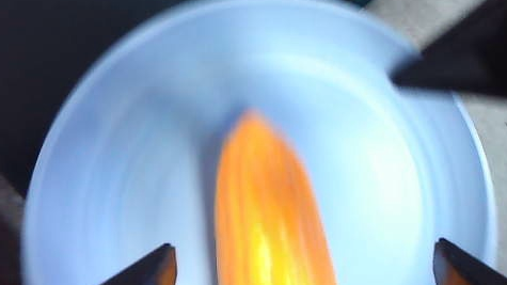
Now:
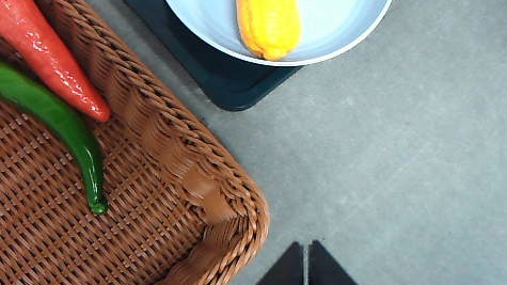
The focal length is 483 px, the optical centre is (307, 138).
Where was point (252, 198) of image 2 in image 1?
out of view
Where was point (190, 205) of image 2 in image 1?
out of view
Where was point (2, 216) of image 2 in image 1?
out of view
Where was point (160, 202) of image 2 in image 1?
out of view
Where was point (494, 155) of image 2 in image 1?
hidden
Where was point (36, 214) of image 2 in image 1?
out of view
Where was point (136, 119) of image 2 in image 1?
out of view
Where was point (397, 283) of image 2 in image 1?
out of view
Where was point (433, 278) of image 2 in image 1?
out of view
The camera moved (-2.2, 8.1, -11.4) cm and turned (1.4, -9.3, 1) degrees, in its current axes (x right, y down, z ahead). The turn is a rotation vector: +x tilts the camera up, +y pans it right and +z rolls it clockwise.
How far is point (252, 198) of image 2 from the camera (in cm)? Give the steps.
Match in image 1: out of view, so can't triangulate
Depth by eye ≈ 31.7 cm
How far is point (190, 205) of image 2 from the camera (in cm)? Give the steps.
Match in image 1: out of view, so can't triangulate
Depth by eye ≈ 36.1 cm
